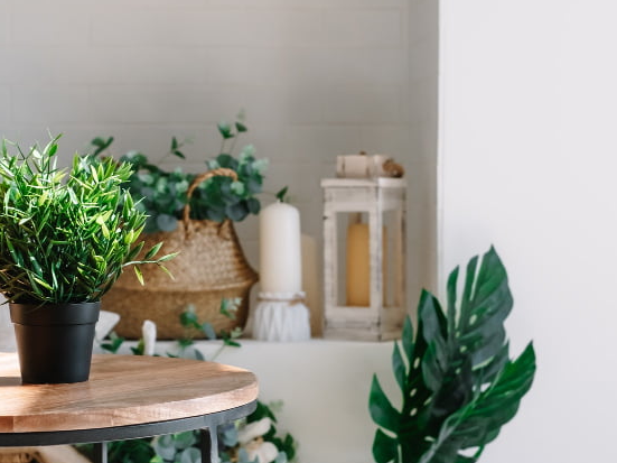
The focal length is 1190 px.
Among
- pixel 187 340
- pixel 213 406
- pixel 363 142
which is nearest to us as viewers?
pixel 213 406

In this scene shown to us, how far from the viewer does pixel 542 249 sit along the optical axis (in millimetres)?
3187

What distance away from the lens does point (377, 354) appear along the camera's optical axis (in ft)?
10.5

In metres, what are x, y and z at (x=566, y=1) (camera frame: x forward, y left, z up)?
(3.18, -0.67, 0.60)

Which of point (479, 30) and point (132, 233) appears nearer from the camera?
point (132, 233)

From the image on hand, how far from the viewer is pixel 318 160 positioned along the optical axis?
12.1 ft

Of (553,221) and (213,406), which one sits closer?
(213,406)

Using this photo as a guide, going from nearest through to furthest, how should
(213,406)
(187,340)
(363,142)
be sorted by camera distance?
1. (213,406)
2. (187,340)
3. (363,142)

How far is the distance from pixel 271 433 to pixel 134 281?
54cm

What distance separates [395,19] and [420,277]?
80 centimetres

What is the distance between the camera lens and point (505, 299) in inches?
119

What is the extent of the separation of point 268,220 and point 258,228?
456 millimetres

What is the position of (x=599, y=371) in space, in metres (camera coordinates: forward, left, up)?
(3.20, -0.77, -0.37)

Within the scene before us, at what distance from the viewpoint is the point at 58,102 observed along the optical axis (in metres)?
3.61

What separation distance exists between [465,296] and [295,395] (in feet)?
1.77

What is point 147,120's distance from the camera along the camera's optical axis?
3.63 metres

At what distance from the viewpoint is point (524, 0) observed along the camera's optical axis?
3.18m

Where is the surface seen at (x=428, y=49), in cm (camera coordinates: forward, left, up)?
(334, -33, 50)

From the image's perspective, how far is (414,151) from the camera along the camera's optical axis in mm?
3538

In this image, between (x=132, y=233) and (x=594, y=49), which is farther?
(x=594, y=49)

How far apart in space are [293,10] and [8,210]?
2.20m

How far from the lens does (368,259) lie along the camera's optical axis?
3.27 metres

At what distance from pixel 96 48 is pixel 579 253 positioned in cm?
155
